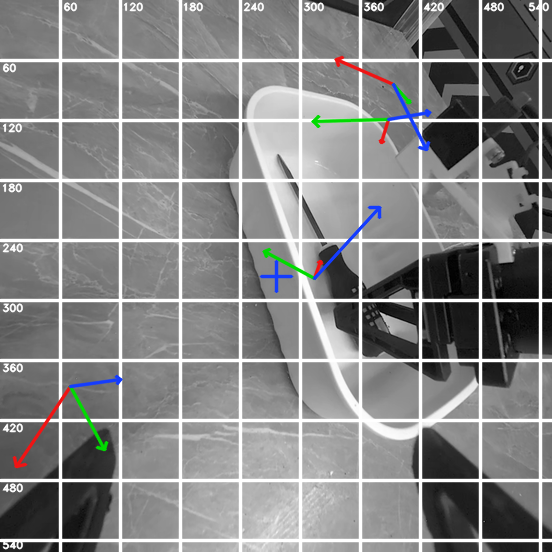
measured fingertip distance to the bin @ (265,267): 14.2cm
